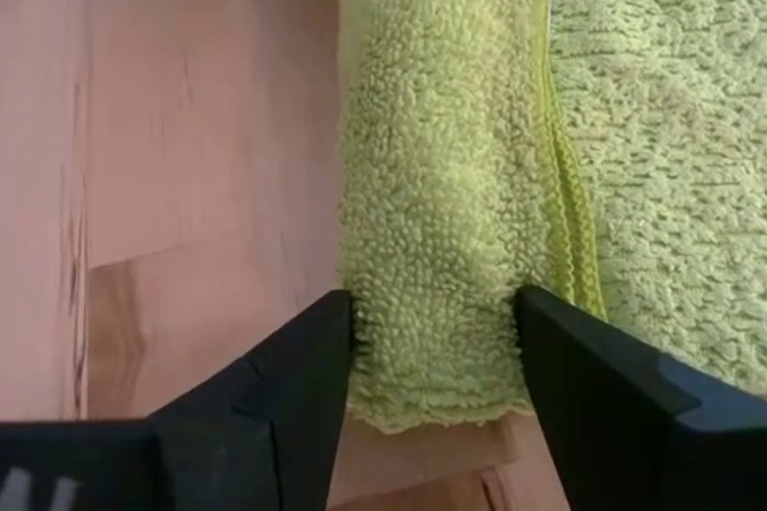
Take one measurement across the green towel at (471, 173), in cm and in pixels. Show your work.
Physical size ~ 5.1 cm
Endpoints: (345, 182), (575, 166)
Size in pixels = sqrt((575 - 345)**2 + (182 - 166)**2) = 231 px
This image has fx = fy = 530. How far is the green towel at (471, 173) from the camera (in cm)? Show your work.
Distance from the camera = focal length * physical size / size in pixels = 530 * 5.1 / 231 = 11.7 cm
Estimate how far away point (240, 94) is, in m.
0.14
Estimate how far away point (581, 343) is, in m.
0.08
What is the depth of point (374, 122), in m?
0.11
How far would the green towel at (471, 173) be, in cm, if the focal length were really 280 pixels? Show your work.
Distance from the camera = focal length * physical size / size in pixels = 280 * 5.1 / 231 = 6.2 cm
